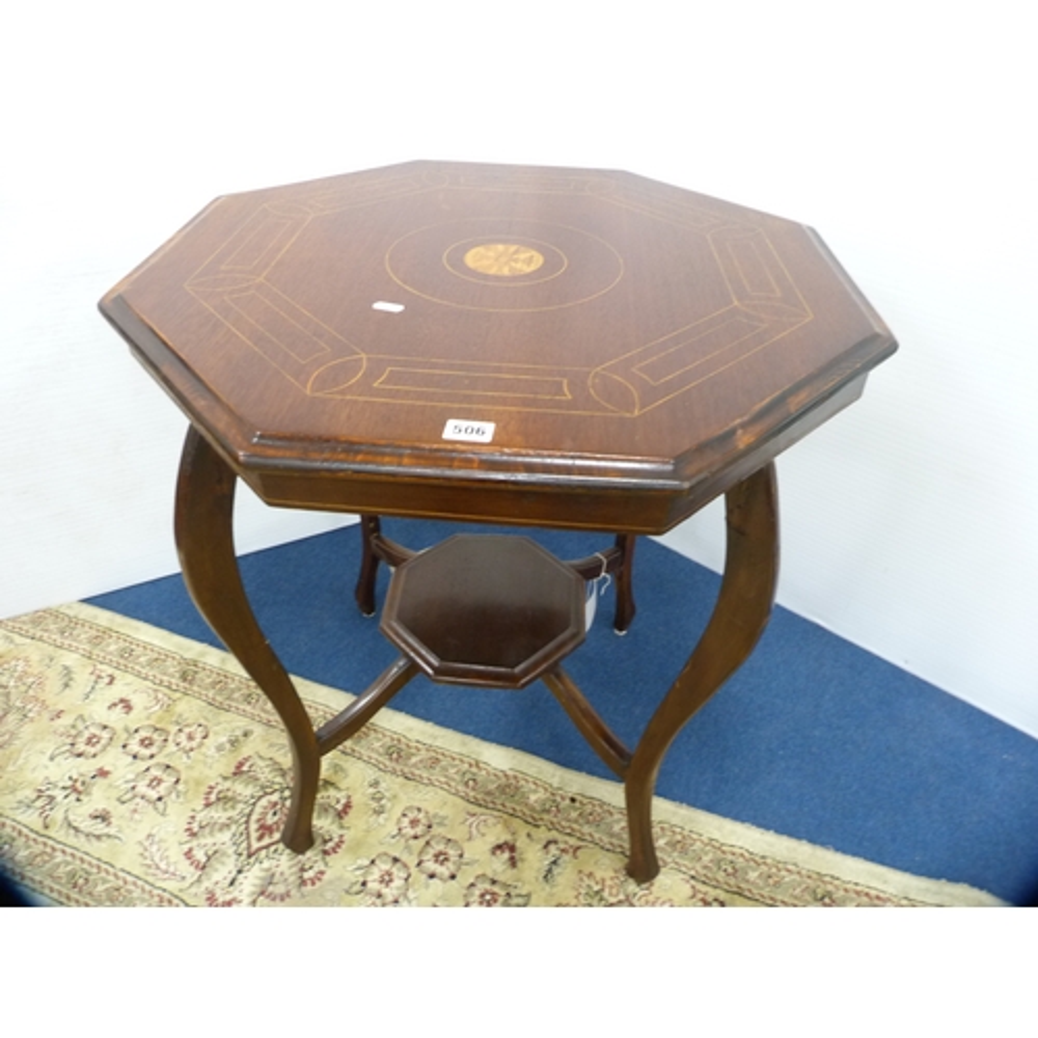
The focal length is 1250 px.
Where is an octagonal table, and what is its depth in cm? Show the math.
Position in the image: (493, 387)
Edge pixels: (138, 356), (860, 393)
Size in the image = √((860 - 138)² + (393 - 356)²) = 723 px
True size ≈ 64.2 cm
Depth = focal length · true size / size in the image = 1250 · 64.2 / 723 = 111.0 cm
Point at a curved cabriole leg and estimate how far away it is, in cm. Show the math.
Position in the image: (237, 615)
Edge pixels: (187, 432), (312, 843)
Size in the image = √((312 - 187)² + (843 - 432)²) = 430 px
True size ≈ 40.8 cm
Depth = focal length · true size / size in the image = 1250 · 40.8 / 430 = 118.6 cm
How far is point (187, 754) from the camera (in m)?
1.56
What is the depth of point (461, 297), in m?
1.16
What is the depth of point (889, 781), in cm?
158.1
